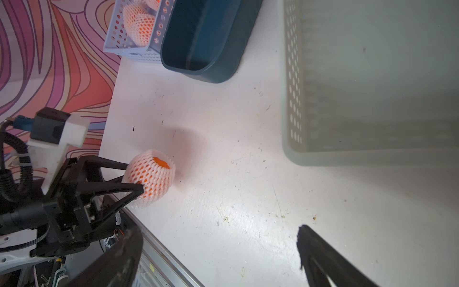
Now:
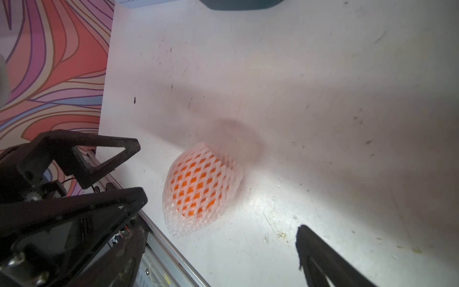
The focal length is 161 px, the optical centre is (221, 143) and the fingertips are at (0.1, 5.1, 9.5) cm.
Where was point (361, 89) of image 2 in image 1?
[261, 133]
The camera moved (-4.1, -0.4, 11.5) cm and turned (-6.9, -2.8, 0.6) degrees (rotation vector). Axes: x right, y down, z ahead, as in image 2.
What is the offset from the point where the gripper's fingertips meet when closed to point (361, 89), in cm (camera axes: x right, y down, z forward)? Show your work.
Match in image 1: (261, 133)
Lens distortion: small
Without the rotation = (261, 133) rotated by (6.9, 2.8, -0.6) degrees = (270, 113)
Shift in x = 270 - 361 = -91 px
Pixels from centre = 270 - 221 = 49 px
Depth = (focal length × move right - pixels from centre × move ahead) / shift = (161 × (-4.1) - 49 × 11.5) / (-91) = (-660.1 - 563.5) / (-91) = -1223.6 / (-91) = 13.4 cm
Right of the camera ≈ 11.7 cm
Down from the camera ≈ -4.2 cm
From the fingertips = (right, down, depth) - fingertips = (11.7, -4.2, 13.4) - (0.1, 5.1, 9.5) = (11.6, -9.3, 3.9) cm
Between the fingers? no
